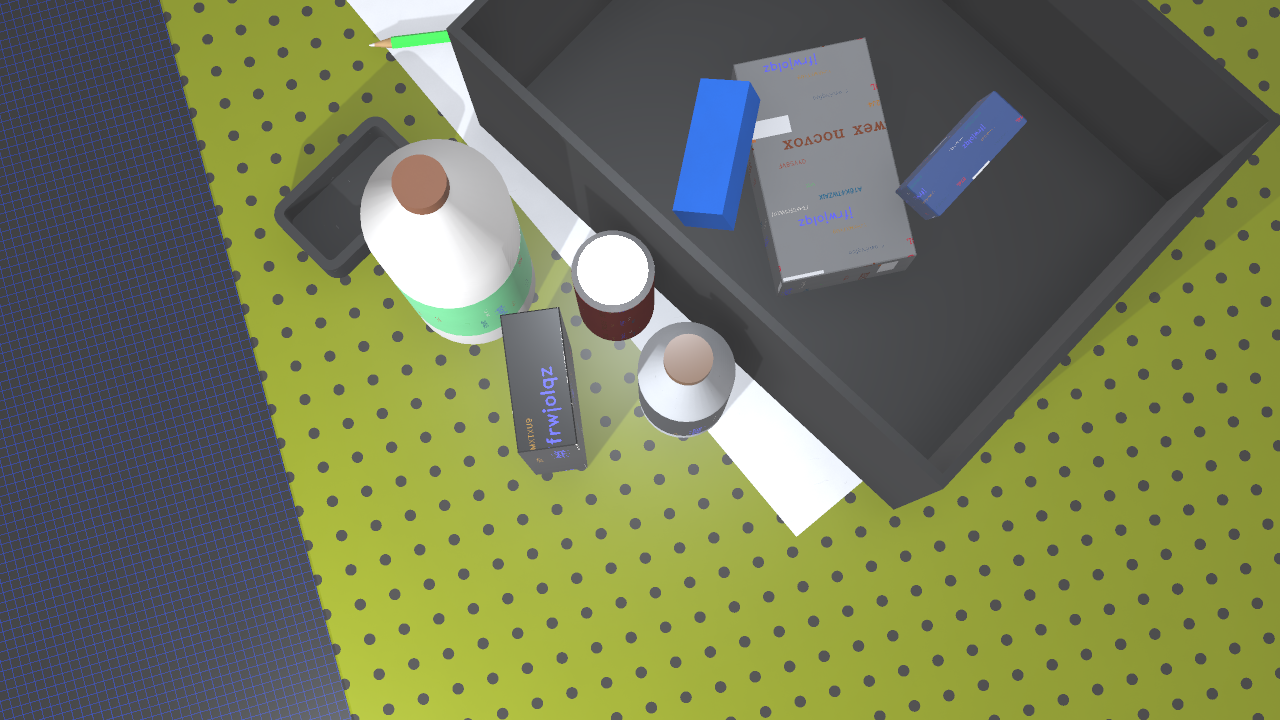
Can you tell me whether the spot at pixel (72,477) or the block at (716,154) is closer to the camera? the block at (716,154)
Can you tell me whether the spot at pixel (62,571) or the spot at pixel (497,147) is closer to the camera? the spot at pixel (497,147)
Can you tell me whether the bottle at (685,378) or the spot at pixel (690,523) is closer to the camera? the bottle at (685,378)
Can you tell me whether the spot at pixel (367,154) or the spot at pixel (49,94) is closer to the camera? the spot at pixel (367,154)
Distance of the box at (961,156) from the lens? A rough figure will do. 1.2 meters
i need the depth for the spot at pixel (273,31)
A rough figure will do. 1.3 meters
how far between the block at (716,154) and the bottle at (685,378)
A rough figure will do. 0.2 meters
